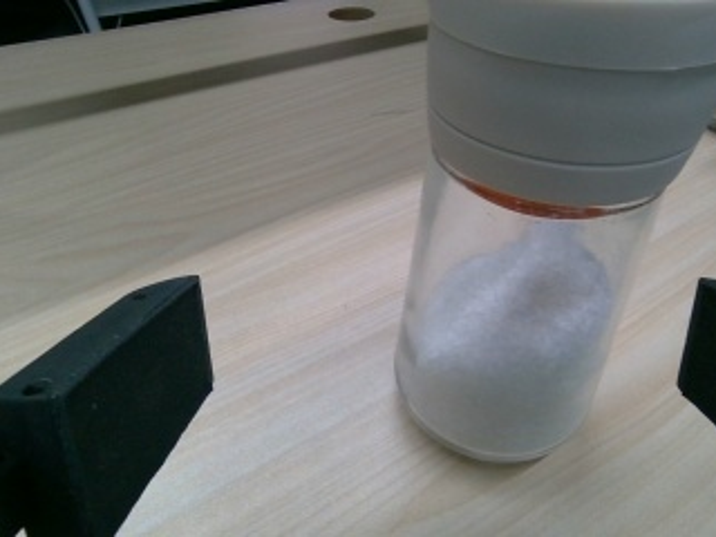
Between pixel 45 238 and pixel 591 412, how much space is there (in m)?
0.234

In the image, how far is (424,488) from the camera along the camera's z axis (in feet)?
0.451

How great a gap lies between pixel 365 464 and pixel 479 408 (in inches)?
1.55

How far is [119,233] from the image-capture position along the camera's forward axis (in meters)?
0.227

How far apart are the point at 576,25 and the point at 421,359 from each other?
92 mm

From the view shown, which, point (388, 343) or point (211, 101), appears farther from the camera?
point (211, 101)

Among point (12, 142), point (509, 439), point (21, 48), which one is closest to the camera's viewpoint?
point (509, 439)

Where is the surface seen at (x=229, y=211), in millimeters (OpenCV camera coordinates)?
(-61, -27, 238)

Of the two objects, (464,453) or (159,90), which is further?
(159,90)

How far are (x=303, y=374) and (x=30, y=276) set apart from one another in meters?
0.124

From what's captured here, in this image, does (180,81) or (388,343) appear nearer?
(388,343)

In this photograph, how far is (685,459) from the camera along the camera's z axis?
139 mm

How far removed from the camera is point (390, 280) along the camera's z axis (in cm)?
20.1

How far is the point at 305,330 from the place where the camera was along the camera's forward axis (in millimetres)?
183

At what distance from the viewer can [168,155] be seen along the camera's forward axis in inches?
11.09

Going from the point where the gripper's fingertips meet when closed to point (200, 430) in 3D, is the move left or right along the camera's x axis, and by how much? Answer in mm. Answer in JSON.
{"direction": "left", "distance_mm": 68}

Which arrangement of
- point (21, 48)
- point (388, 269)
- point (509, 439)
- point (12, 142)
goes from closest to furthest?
point (509, 439) → point (388, 269) → point (12, 142) → point (21, 48)

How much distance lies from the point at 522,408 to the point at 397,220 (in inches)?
4.85

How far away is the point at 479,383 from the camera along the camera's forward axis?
126 millimetres

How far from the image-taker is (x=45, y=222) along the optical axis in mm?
235

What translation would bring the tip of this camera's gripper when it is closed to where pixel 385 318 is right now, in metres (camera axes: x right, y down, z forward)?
(-0.009, 0.012, 0.073)

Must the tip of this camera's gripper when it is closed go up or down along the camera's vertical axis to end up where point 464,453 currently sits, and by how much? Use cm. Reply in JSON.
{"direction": "down", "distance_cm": 4.7}

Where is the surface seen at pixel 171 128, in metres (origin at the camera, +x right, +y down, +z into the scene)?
(-0.112, -0.085, 0.305)

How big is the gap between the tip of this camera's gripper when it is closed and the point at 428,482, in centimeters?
6.0

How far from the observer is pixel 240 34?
0.437m

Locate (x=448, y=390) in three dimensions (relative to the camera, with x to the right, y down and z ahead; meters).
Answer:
(0.025, 0.034, 0.133)

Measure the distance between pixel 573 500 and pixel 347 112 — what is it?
261 mm
